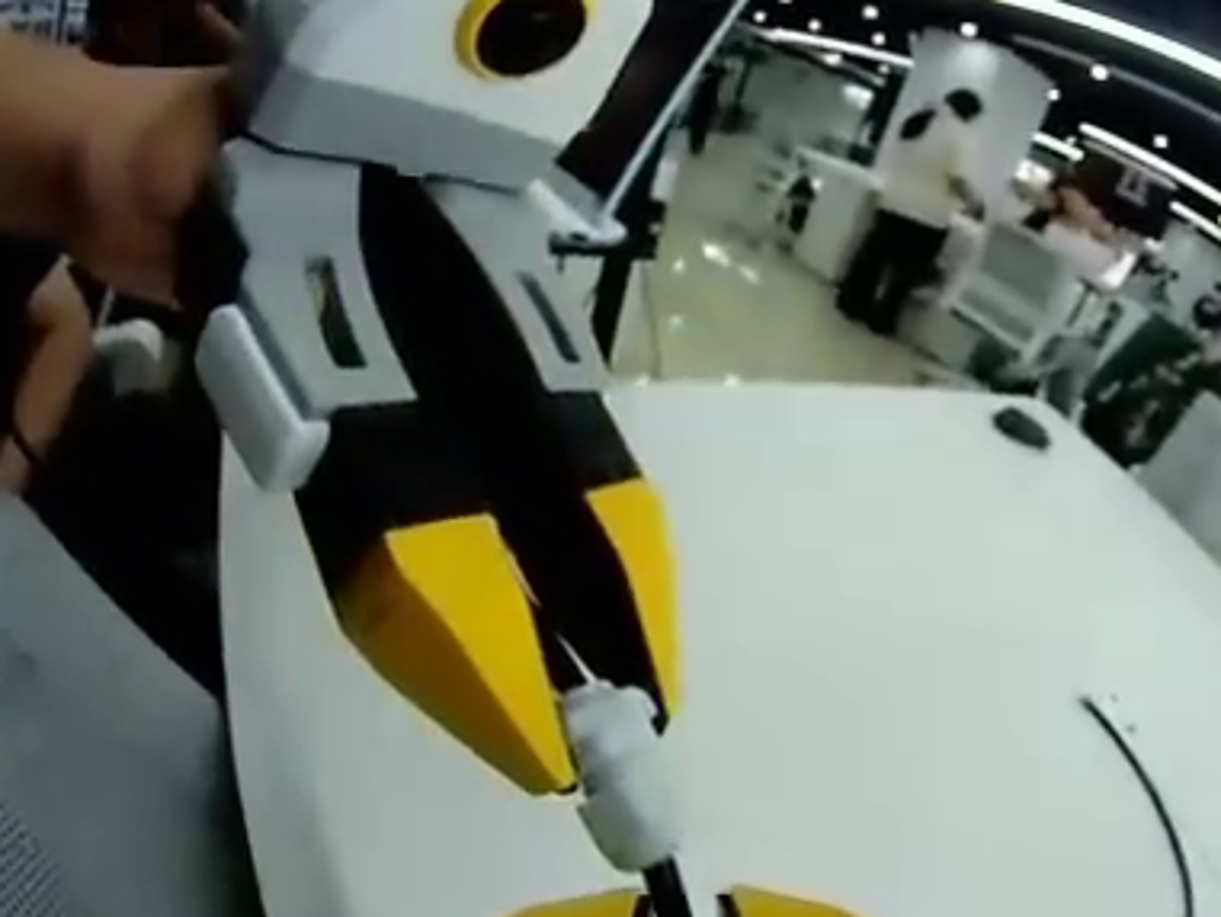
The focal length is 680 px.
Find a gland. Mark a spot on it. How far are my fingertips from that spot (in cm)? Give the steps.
Where the fingertips would meet: pixel (678, 871), depth ≈ 12.5 cm
Gland: pixel (613, 764), depth ≈ 10.4 cm
Forward = object depth - fingertip depth = 10.4 - 12.5 = -2.1 cm
Right of the fingertips ≈ -1.1 cm
Down from the fingertips ≈ -3.0 cm
Distance = sqrt(forward^2 + right^2 + down^2) = sqrt((-2.1)^2 + (-1.1)^2 + (-3.0)^2) = 3.8 cm
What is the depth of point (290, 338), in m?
0.09
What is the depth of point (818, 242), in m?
3.72
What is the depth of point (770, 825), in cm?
32.8
